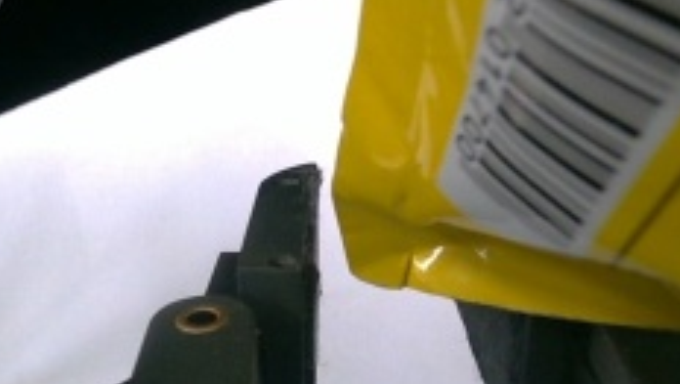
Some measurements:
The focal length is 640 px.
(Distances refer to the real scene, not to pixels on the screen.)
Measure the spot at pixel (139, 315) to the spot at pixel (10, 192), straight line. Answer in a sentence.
The direct distance between the spot at pixel (139, 315) and the spot at pixel (10, 192) works out to 122 millimeters.
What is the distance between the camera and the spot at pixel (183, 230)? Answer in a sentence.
The spot at pixel (183, 230) is at a depth of 276 millimeters.
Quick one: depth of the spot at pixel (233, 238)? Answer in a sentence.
The z-distance from the camera to the spot at pixel (233, 238) is 266 millimeters.
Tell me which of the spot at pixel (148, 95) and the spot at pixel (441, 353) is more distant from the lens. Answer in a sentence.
As for the spot at pixel (148, 95) and the spot at pixel (441, 353), the farther away is the spot at pixel (148, 95).
